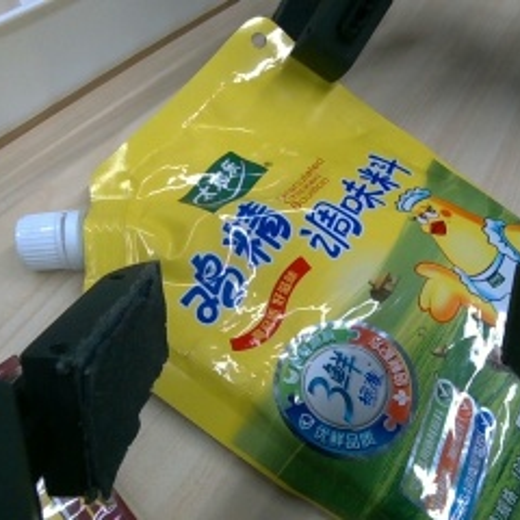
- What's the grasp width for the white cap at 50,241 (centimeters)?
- ~2.1 centimeters
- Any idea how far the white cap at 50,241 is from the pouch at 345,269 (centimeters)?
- ~10.0 centimeters
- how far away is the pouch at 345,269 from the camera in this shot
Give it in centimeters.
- ~16.2 centimeters
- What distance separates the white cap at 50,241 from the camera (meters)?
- ~0.157 meters
